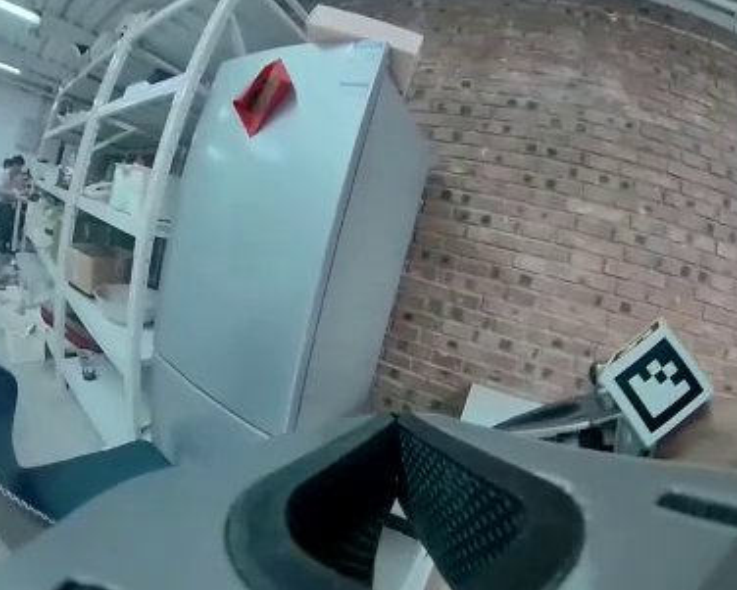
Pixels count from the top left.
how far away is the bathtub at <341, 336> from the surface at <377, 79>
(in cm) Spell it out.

not in the image

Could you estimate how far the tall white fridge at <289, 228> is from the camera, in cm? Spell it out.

fifty-five centimetres

